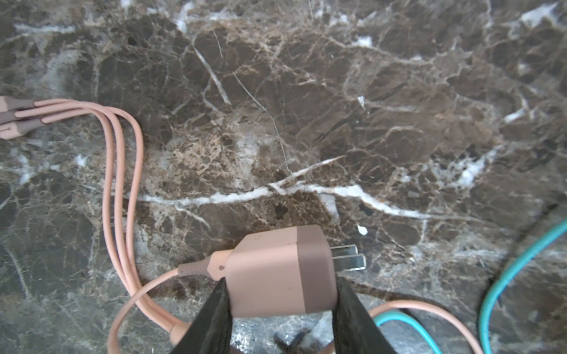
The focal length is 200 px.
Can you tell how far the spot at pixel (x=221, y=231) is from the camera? 0.12 m
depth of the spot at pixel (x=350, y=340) 0.07 m
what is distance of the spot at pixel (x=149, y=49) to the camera 0.13 m
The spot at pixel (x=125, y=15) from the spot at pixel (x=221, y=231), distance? 0.15 m
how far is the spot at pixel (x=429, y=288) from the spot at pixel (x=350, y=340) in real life 0.08 m
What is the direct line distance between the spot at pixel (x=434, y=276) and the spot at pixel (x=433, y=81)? 0.11 m
